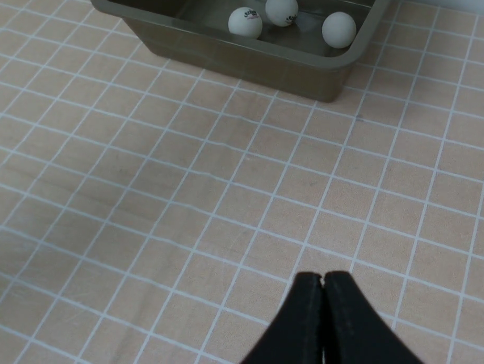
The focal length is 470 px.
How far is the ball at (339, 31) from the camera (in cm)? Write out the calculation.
Physical size: about 4.0 cm
Opposite edges: (339, 11), (339, 48)
Size in pixels = 48 - 11 = 37 px
Distance from the camera = focal length * physical size / size in pixels = 470 * 4.0 / 37 = 50.8 cm
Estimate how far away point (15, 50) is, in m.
0.596
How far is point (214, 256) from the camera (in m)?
0.438
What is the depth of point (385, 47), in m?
0.566
